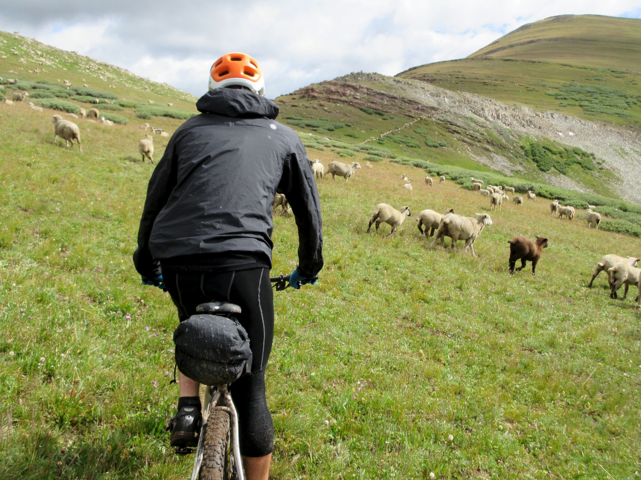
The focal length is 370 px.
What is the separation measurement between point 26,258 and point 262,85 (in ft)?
18.2

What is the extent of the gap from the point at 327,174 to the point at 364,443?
84.6 ft

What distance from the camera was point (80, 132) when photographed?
20267 mm

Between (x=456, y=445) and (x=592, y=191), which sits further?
(x=592, y=191)

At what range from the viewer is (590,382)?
6.67 meters

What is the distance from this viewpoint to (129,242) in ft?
26.3

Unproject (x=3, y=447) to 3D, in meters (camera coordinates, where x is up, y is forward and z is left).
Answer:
(-1.43, 2.51, 2.18)

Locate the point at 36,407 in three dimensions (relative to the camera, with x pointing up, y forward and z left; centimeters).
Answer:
(-134, 294, 228)

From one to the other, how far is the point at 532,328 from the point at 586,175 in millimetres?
72576

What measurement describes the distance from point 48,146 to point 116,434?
52.1 ft

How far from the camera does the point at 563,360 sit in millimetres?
7534

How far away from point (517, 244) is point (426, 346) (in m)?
8.78

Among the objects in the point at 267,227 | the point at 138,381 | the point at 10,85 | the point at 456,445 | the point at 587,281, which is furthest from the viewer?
the point at 10,85

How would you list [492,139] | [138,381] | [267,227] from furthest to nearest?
[492,139]
[138,381]
[267,227]

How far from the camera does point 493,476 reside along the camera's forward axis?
404 centimetres

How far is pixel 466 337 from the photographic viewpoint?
782cm

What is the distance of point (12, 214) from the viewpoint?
756 centimetres

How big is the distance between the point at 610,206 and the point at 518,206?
19569 mm

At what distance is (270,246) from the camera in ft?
7.38

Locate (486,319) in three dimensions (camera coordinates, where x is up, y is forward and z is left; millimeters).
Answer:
(-1922, 9111, -4007)

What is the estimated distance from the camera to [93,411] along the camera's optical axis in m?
3.13

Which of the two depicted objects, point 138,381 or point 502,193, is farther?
point 502,193

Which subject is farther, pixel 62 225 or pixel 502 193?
pixel 502 193
